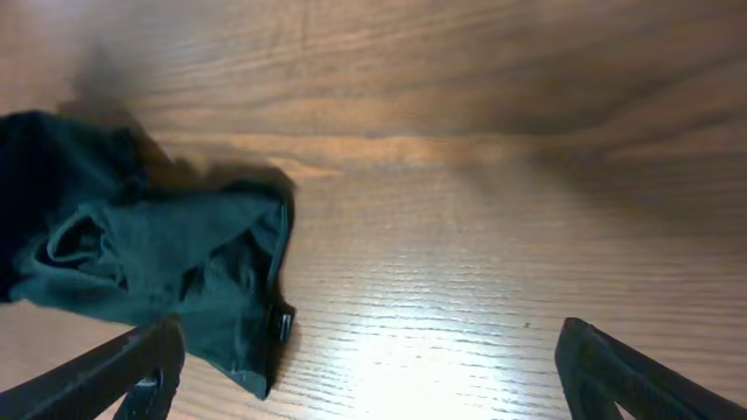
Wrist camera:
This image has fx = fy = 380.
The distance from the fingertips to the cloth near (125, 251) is 9 inches.
